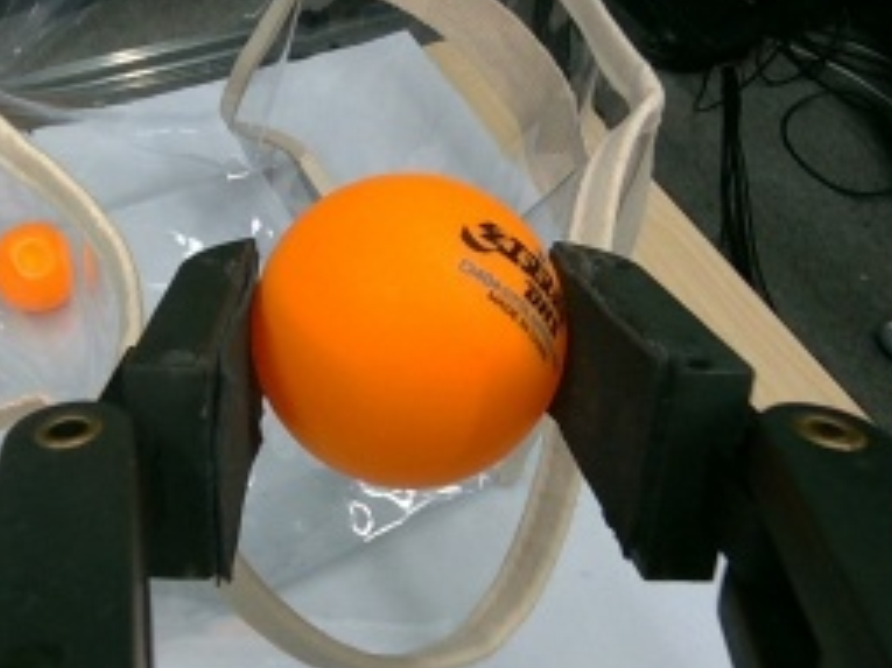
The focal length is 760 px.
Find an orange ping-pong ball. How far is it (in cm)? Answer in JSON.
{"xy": [29, 267], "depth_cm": 33.1}
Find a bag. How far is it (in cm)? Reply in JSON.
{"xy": [176, 64], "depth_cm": 43.2}
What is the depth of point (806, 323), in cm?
122.2
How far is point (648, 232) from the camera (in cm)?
46.1
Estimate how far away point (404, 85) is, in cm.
47.3
